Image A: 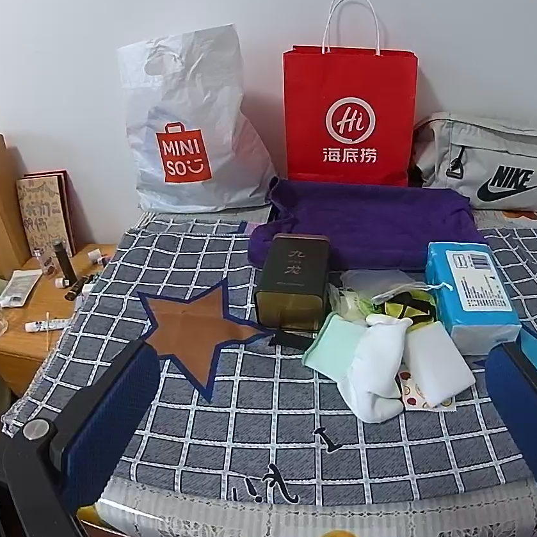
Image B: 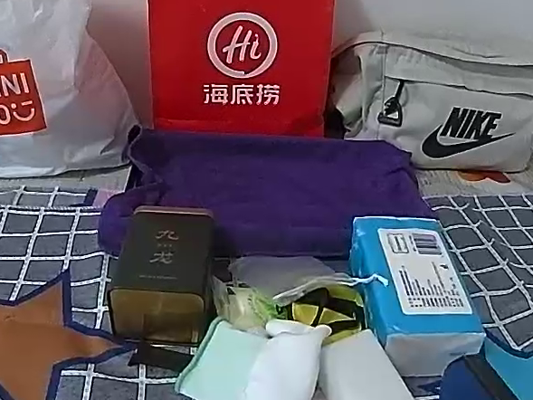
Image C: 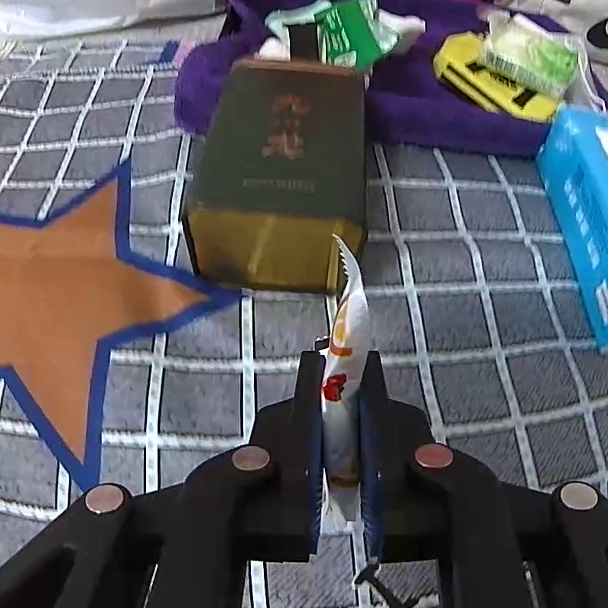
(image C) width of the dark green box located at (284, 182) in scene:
3 inches
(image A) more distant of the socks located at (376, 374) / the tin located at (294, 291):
the tin
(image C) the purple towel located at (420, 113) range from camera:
12 inches
